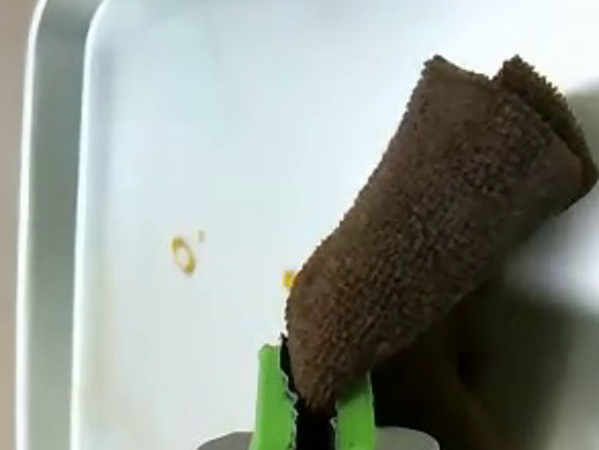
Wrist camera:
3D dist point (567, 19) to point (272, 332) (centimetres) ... 16
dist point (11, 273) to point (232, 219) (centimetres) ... 17
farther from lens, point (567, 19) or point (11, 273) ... point (11, 273)
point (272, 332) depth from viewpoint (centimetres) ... 30
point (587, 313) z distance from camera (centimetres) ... 22
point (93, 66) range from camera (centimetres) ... 35
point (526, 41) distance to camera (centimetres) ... 23
